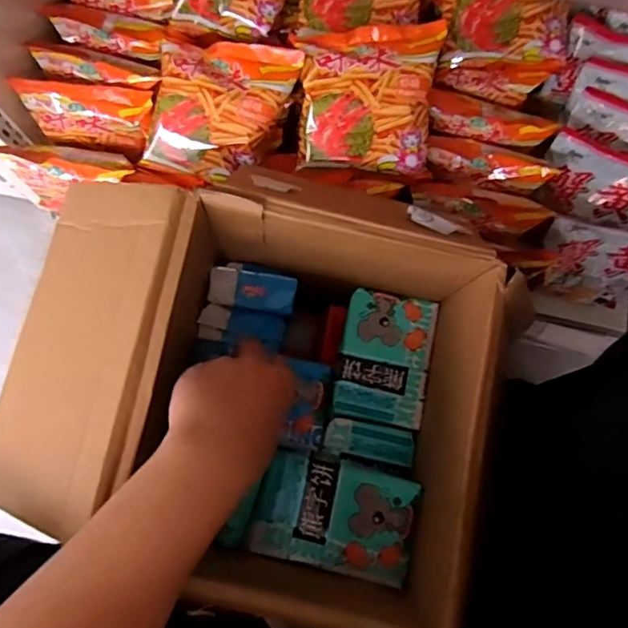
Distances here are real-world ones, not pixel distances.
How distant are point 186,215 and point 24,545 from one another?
0.271 metres

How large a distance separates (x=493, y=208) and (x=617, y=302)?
0.229m

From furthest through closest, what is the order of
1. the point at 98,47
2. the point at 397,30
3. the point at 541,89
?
1. the point at 541,89
2. the point at 98,47
3. the point at 397,30

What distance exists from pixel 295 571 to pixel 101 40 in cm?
55.1

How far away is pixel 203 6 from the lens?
540 mm

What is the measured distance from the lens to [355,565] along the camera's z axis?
1.602 ft

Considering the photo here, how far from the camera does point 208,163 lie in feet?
1.730

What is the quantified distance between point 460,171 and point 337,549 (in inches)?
14.92

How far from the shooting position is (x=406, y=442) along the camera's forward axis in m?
0.557

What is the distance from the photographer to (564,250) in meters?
0.603

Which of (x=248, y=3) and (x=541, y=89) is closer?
(x=248, y=3)

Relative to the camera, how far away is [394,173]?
1.789 feet

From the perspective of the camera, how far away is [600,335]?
2.311 ft

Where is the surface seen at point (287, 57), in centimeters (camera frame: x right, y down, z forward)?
(-2.4, -23.8, 51.2)

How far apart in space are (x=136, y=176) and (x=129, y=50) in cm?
14.7

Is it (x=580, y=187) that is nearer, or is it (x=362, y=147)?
(x=362, y=147)

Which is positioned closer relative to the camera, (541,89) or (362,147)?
(362,147)

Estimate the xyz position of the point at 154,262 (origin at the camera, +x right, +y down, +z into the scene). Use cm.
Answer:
(-11.7, -3.8, 41.2)

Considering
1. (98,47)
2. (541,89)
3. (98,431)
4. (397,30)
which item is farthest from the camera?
(541,89)

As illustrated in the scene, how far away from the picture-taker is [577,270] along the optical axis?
62.7 cm

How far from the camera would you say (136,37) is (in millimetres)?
576

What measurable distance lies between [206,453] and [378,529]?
0.206m

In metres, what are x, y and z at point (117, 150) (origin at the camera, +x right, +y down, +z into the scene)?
(-0.213, -0.177, 0.596)
